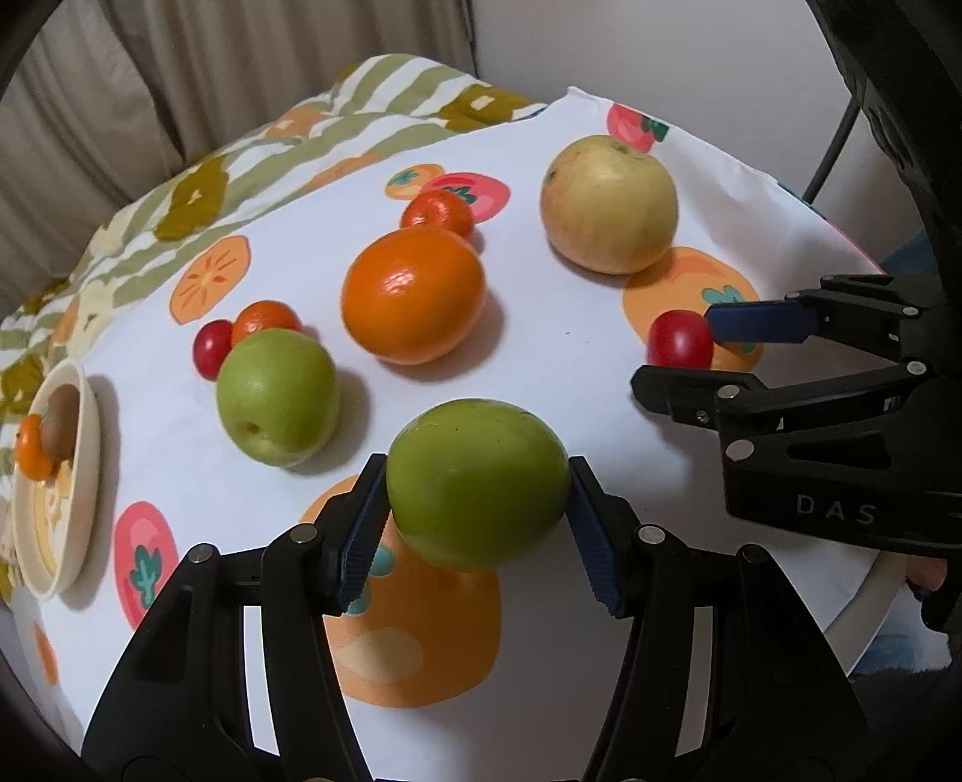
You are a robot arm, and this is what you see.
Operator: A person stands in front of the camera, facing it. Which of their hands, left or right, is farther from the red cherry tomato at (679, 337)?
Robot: right
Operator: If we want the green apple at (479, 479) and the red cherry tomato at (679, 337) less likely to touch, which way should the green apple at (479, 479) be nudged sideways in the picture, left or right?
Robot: left
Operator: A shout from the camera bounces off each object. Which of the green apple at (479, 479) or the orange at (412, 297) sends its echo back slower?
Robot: the orange
